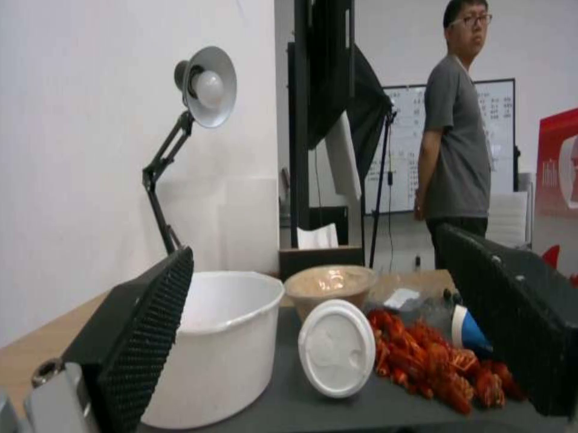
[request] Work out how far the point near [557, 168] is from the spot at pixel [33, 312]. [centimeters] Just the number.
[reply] 131.9
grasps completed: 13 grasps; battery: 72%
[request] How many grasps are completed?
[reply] 13 grasps have been completed.
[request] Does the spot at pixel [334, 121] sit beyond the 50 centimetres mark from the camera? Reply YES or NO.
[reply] YES
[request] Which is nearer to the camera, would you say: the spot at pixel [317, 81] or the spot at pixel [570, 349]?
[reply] spot at pixel [570, 349]
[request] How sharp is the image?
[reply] Slightly soft and grainy
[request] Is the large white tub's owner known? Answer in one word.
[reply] Unknown
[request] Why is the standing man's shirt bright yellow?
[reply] The man's shirt is actually grey, not yellow.
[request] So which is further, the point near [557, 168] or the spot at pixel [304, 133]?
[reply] spot at pixel [304, 133]
